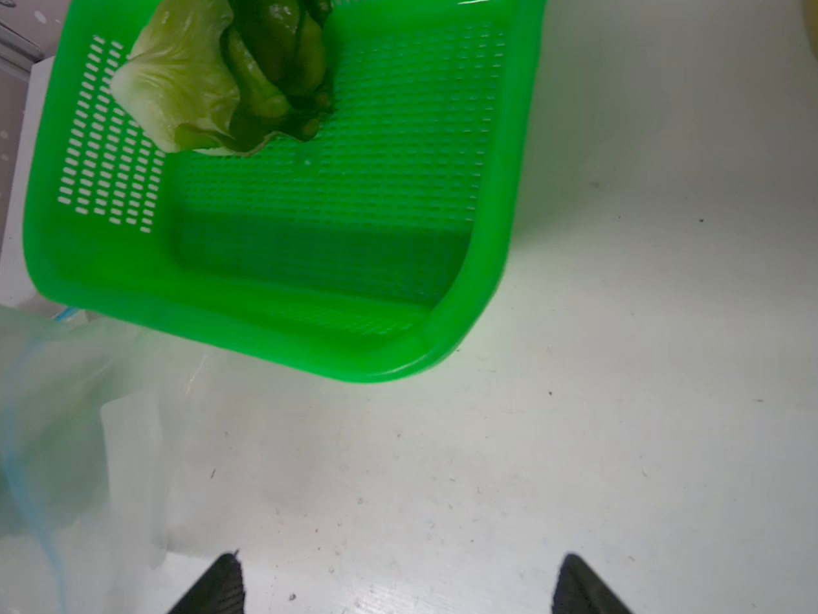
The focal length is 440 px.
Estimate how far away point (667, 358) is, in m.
0.217
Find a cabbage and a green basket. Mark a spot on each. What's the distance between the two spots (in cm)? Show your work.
Cabbage: pixel (221, 81), depth ≈ 25.8 cm
Green basket: pixel (321, 254), depth ≈ 32.0 cm
Gap in the image plane ≈ 9.9 cm
Depth gap = 32.0 - 25.8 = 6.2 cm
Straight-line distance = √(gap in the image plane² + depth gap²) = √(9.9² + 6.2²) = 11.7 cm
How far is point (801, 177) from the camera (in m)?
0.201
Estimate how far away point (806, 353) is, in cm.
19.3
